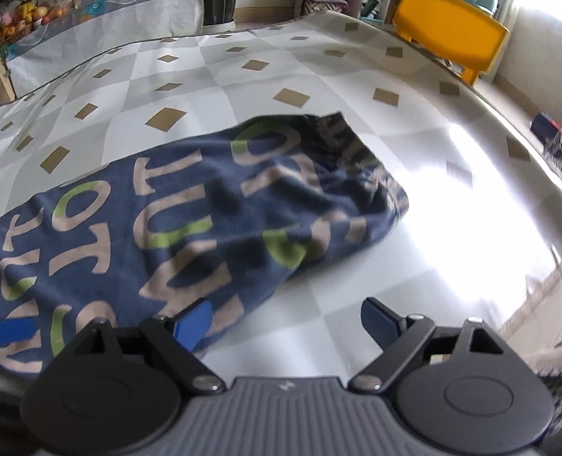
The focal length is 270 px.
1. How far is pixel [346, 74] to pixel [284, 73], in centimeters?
11.6 centimeters
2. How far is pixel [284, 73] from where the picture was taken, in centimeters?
43.0 centimeters
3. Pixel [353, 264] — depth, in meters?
0.214 meters
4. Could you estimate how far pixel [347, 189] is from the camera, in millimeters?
226 millimeters
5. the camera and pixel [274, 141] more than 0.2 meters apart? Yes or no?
yes
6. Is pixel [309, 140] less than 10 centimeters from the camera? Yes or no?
no
